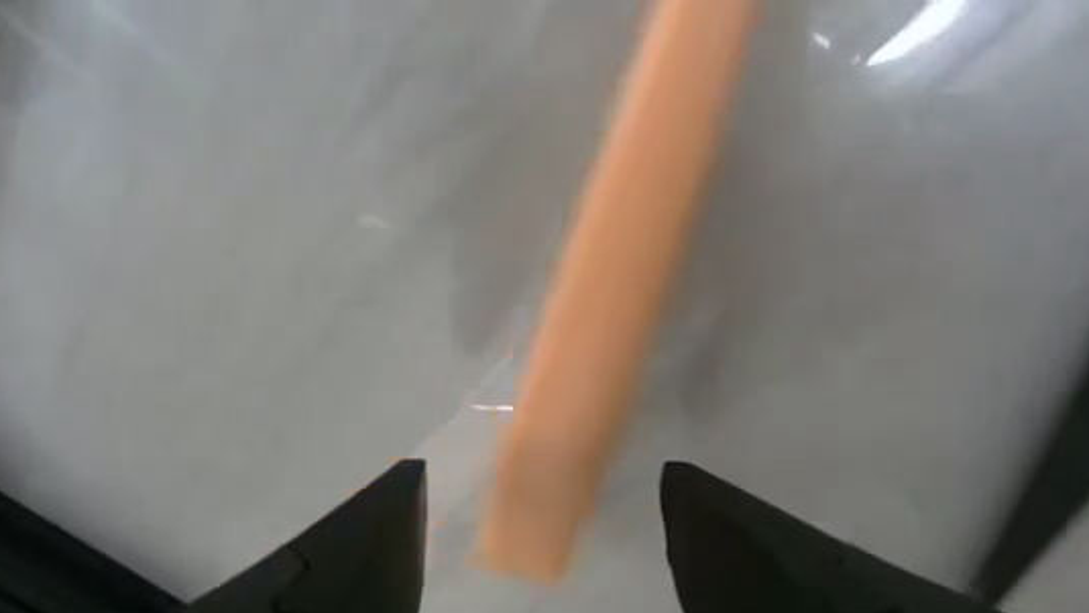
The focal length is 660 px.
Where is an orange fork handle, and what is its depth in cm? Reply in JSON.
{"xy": [601, 306], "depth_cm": 10.8}
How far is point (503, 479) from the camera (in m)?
0.131
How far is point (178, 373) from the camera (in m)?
0.140
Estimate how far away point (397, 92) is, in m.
0.098
